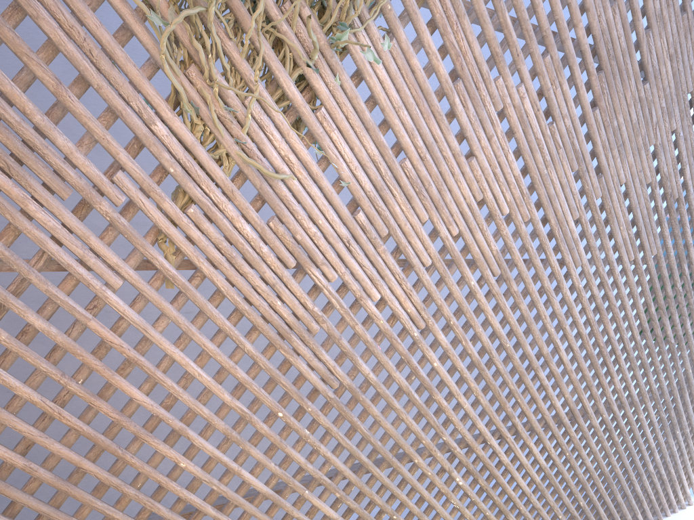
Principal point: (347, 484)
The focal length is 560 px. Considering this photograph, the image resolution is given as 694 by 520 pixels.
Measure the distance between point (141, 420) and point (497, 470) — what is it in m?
1.87

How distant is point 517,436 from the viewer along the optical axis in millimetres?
2735

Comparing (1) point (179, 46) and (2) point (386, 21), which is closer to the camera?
(1) point (179, 46)

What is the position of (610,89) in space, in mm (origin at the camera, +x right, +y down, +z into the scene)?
(1043, -1562, 2204)

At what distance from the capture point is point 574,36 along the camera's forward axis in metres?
3.43

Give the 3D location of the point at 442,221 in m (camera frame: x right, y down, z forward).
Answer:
(0.34, -0.92, 1.95)

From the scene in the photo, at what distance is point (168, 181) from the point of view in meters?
2.66

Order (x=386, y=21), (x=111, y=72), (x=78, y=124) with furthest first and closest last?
(x=78, y=124) → (x=386, y=21) → (x=111, y=72)

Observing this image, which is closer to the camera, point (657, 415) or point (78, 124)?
point (78, 124)

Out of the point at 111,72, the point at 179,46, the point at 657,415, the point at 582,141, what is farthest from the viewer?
the point at 657,415

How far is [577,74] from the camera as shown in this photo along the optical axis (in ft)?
6.81

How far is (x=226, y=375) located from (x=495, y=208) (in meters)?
1.19

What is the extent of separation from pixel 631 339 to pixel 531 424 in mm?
892

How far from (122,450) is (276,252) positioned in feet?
2.39

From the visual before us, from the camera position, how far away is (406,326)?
6.59 feet

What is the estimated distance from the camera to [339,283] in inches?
128

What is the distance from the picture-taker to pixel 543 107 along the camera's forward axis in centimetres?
350

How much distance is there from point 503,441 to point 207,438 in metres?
1.50

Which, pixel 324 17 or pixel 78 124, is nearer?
pixel 324 17

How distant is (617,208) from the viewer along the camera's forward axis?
2473 millimetres

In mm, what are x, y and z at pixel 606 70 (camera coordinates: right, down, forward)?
(1002, -1601, 2155)

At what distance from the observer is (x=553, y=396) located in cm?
267

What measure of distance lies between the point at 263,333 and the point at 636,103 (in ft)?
6.36
